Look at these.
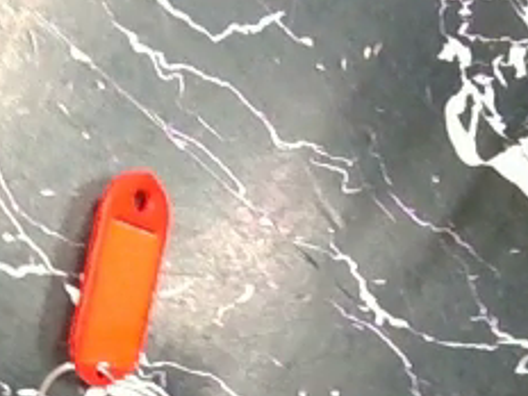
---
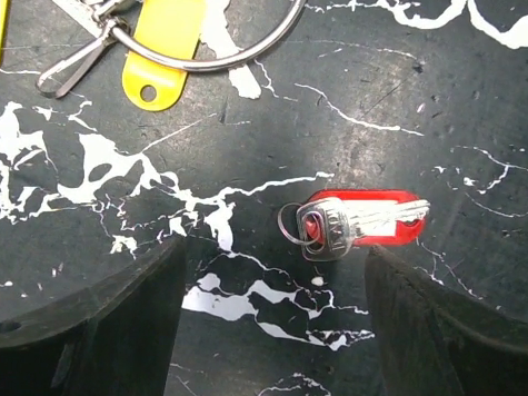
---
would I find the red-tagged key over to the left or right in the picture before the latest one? left
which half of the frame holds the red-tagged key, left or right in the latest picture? right
